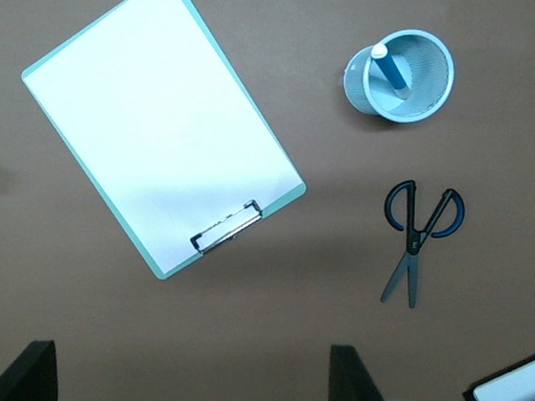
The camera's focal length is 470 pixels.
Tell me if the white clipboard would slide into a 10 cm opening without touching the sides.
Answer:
No
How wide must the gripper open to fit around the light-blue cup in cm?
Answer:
11.2 cm
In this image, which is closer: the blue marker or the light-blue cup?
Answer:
The blue marker
